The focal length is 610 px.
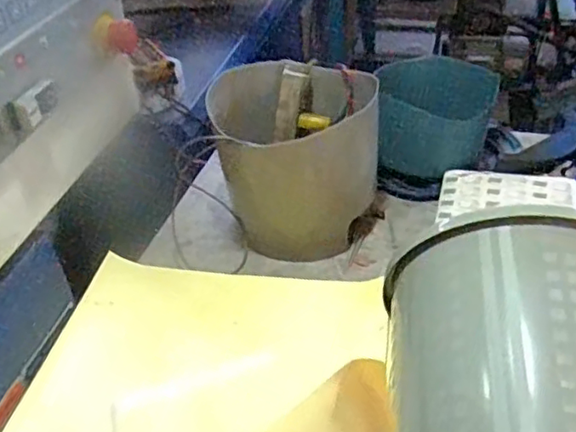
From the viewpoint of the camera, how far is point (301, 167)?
0.761m

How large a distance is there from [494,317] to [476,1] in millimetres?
2045

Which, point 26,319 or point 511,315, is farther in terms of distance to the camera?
point 26,319

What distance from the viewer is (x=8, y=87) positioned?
59.3 cm

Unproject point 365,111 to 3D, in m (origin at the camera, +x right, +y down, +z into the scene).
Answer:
(0.097, -0.131, 0.765)

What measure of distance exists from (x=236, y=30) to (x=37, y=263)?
1024mm

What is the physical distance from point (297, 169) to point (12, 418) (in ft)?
1.378

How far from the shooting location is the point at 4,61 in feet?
1.937

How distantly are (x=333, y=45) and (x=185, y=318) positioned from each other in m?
1.509

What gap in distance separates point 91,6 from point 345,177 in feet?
1.210

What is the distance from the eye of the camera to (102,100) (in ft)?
2.435

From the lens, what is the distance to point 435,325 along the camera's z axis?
1.521 ft

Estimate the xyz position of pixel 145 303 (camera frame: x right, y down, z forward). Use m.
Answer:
(-0.182, 0.112, 0.790)

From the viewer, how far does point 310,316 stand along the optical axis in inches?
30.84

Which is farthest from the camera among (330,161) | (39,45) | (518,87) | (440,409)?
(518,87)

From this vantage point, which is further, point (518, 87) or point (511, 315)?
point (518, 87)

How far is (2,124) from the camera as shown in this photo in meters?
0.584

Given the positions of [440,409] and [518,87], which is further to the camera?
[518,87]

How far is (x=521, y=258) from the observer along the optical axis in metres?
0.457

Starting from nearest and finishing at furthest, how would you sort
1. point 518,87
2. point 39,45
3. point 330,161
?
1. point 39,45
2. point 330,161
3. point 518,87

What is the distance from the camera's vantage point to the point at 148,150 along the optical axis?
106.4cm

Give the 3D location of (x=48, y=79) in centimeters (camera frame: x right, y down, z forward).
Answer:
(-25.0, -14.3, 64.6)

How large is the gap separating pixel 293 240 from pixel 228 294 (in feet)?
0.368
